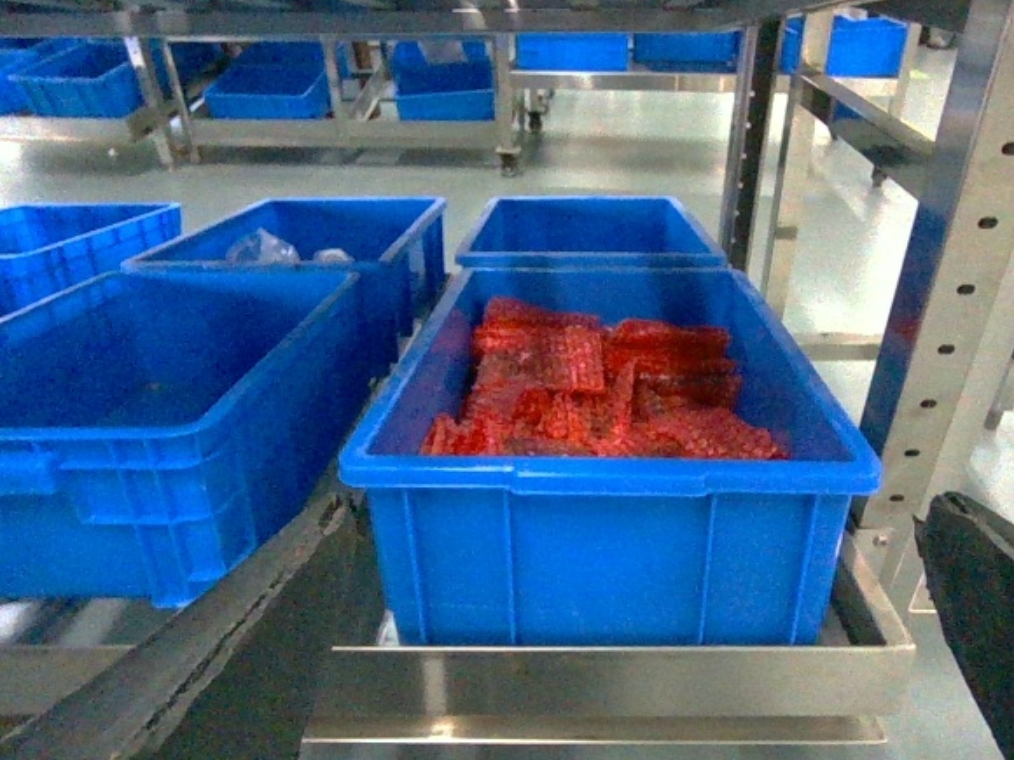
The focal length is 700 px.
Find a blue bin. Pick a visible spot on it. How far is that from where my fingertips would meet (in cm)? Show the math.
Where the fingertips would meet: at (634, 513), depth: about 10.1 cm
Blue bin: at (549, 551), depth: about 46.9 cm
Ahead = object depth - fingertip depth = 46.9 - 10.1 = 36.8 cm
Right of the fingertips: about -2.4 cm
Down from the fingertips: about 10.9 cm
Straight-line distance = sqrt(ahead^2 + right^2 + down^2) = sqrt(36.8^2 + (-2.4)^2 + 10.9^2) = 38.5 cm
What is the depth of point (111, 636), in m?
0.567
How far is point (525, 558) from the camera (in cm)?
47.3
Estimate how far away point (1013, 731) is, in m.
0.084
